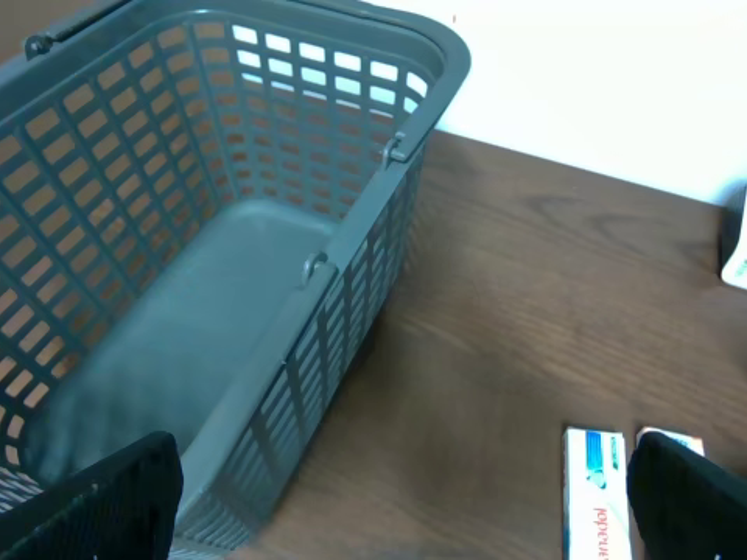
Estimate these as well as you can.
The alignment correction needed for the box located at [596, 518] in the gripper frame is 0.162 meters to the right and 0.290 meters down.
Along the gripper's pointing direction, the box located at [596, 518] lies ahead of the fingertips by 0.218 meters.
